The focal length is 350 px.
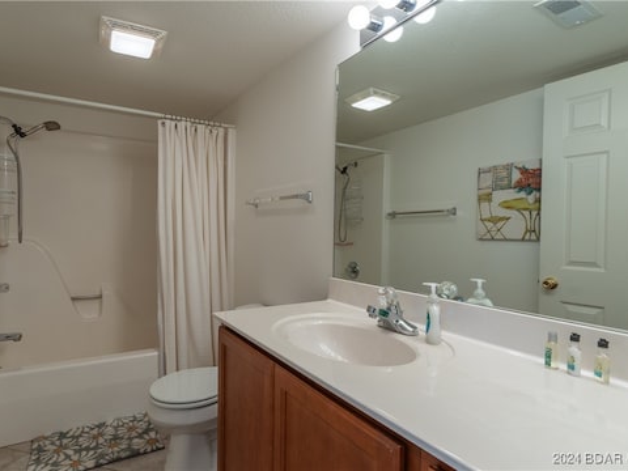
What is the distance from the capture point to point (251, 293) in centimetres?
239

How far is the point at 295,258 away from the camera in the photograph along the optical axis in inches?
78.3

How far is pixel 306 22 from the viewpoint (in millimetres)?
1665

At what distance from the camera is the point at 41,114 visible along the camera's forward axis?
267 centimetres

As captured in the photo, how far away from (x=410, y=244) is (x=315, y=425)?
83 cm

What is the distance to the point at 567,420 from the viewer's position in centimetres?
66

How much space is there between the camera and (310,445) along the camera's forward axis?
86 cm

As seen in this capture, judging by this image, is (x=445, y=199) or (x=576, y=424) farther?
(x=445, y=199)

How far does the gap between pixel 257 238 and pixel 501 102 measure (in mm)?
1590

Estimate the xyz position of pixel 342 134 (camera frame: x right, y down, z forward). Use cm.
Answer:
(13, -48, 167)

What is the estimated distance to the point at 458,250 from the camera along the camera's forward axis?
1281 millimetres

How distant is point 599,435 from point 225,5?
72.7 inches

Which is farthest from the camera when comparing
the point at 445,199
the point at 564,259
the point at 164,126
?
the point at 164,126

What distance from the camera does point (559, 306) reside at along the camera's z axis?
1.00 meters

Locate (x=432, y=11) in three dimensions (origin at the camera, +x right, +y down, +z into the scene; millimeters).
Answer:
(430, -825, 1320)

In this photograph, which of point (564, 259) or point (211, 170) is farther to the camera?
point (211, 170)

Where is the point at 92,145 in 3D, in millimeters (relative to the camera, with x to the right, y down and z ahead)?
(-1927, -777, 2902)

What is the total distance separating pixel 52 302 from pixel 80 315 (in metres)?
0.23

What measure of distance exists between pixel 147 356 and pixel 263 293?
0.87 meters

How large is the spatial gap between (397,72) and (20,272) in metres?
2.96

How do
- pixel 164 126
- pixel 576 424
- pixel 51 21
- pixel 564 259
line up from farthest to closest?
1. pixel 164 126
2. pixel 51 21
3. pixel 564 259
4. pixel 576 424

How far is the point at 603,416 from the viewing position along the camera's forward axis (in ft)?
2.24

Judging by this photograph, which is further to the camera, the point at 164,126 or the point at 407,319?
the point at 164,126
